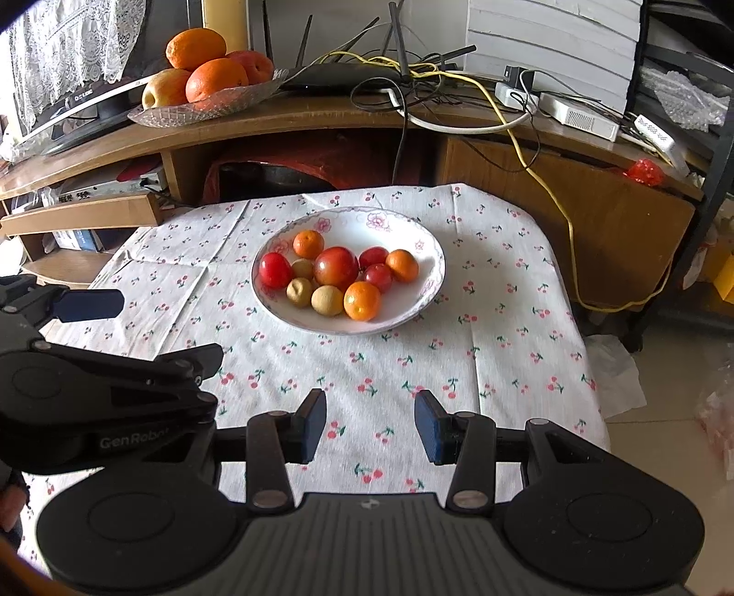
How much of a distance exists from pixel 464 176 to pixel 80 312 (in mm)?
439

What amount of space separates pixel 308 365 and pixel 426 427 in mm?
181

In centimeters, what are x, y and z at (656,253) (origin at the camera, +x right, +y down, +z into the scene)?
(48.0, -10.9, 41.5)

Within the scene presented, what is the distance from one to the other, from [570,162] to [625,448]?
50.8 centimetres

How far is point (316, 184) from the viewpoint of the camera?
49.4cm

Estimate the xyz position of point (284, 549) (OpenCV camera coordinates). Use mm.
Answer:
(-13, 36, 44)

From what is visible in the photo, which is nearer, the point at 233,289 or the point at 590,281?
the point at 233,289

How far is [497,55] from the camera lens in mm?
504

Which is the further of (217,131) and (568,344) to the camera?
(217,131)

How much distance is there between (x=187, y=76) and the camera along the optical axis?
334 mm

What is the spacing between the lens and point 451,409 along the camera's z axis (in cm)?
25.0

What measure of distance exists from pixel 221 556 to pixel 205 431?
0.045 meters

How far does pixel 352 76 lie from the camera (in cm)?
43.5

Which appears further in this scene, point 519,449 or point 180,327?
point 180,327

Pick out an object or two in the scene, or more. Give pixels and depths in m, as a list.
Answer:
- curved wooden TV stand (321,118): 0.364 m
- router (349,76): 0.432 m
- fruit dish (206,104): 0.327 m
- cherry-print cloth (367,367): 0.280 m

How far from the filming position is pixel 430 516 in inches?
2.07

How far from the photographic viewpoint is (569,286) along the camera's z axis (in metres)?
0.471

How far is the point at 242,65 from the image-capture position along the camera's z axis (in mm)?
336
